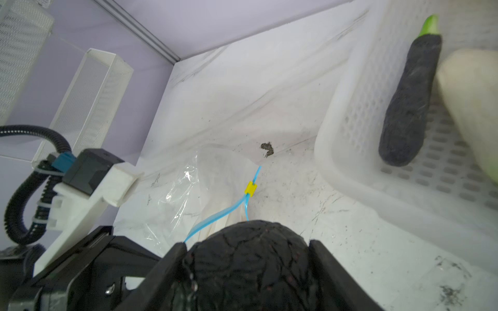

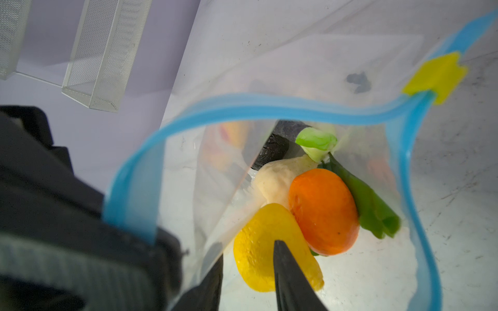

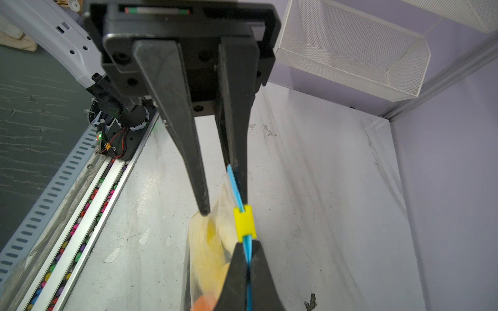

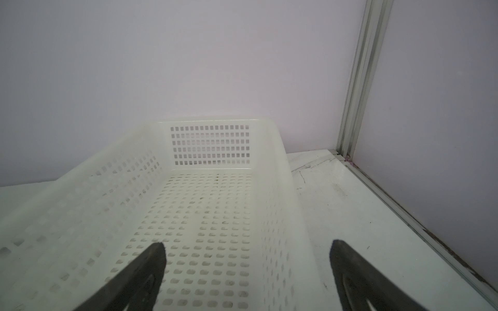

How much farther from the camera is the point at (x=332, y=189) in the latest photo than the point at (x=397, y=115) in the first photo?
13.6 centimetres
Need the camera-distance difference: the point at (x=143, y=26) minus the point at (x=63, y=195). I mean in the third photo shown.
-26.4 centimetres
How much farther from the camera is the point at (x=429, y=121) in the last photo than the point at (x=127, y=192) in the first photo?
11.2 centimetres
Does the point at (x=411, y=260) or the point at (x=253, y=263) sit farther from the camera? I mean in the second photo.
The point at (x=411, y=260)
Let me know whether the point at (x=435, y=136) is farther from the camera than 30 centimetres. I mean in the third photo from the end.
No
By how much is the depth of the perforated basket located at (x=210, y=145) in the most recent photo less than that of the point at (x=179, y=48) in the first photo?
31.6 centimetres
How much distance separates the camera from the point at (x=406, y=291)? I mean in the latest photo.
18.7 centimetres
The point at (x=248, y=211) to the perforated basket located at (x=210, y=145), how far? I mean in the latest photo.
14.5 centimetres
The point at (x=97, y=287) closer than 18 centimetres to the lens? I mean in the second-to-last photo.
No
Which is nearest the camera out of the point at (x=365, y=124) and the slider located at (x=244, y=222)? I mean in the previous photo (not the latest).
The slider located at (x=244, y=222)
